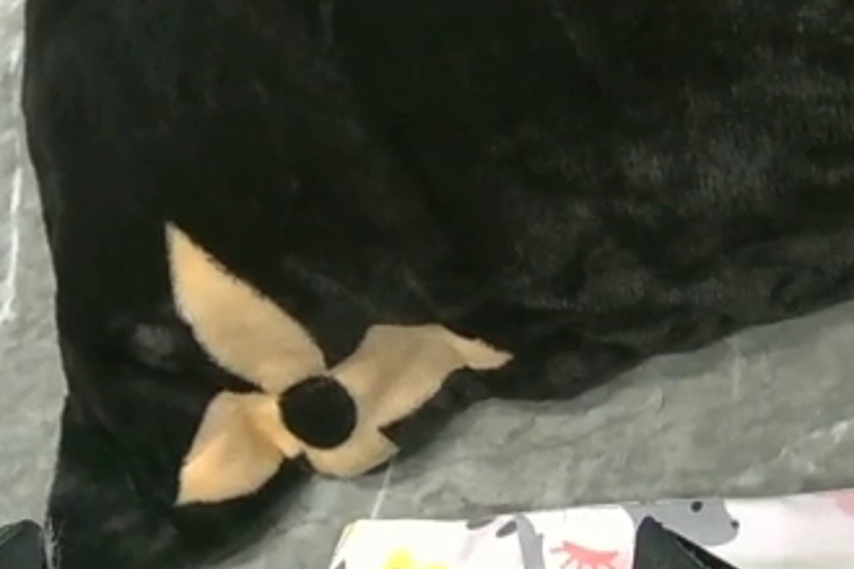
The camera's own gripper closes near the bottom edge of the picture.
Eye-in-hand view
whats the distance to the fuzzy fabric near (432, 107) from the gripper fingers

Approx. 19.6 cm.

